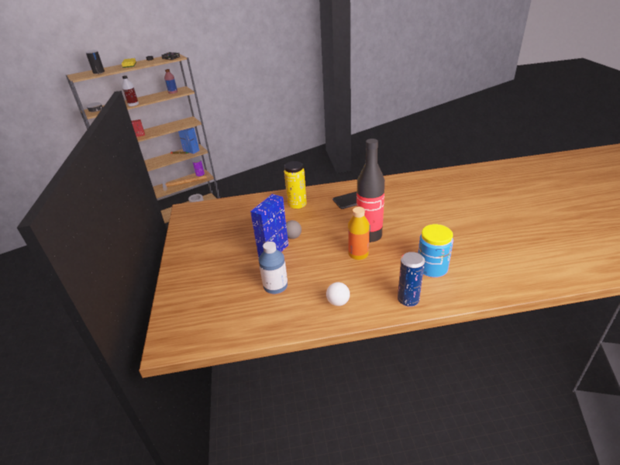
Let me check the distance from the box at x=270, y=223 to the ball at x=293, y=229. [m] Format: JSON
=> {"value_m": 0.119}
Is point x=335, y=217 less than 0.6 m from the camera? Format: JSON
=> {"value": false}
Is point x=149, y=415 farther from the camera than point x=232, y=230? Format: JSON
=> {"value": false}
